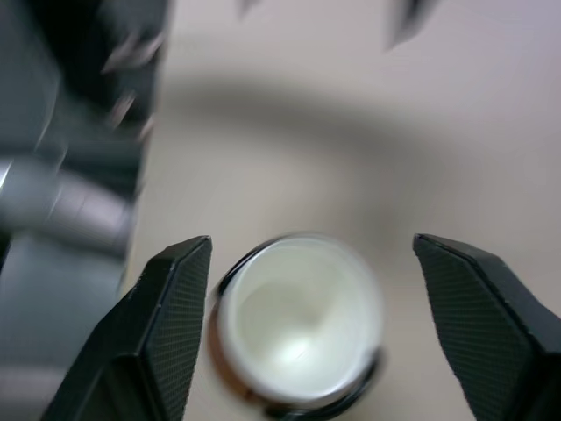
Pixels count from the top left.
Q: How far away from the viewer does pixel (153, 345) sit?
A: 6.0 cm
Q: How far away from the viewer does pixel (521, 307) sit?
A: 6.4 cm
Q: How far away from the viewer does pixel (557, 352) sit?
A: 5.6 cm
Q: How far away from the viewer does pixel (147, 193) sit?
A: 31.0 cm
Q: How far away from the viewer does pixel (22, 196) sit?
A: 40.3 cm
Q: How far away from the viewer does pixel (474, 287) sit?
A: 7.2 cm
